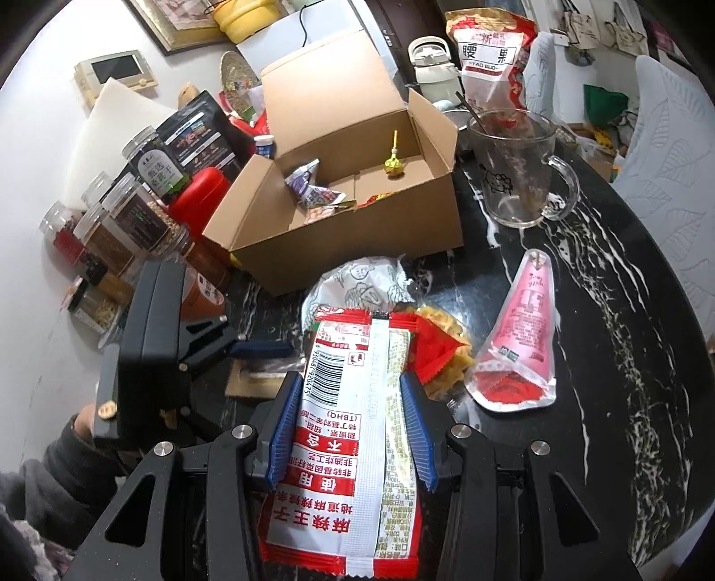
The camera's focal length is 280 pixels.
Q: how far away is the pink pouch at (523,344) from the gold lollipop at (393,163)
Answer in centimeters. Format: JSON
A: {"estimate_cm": 30.7}
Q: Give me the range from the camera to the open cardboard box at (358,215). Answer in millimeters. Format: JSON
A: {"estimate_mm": 227}
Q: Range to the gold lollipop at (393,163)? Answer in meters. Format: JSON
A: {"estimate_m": 0.360}
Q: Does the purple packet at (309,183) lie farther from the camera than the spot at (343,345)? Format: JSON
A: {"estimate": true}
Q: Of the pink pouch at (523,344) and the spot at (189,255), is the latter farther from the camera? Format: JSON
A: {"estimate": true}
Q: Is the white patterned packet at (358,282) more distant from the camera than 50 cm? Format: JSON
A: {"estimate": false}
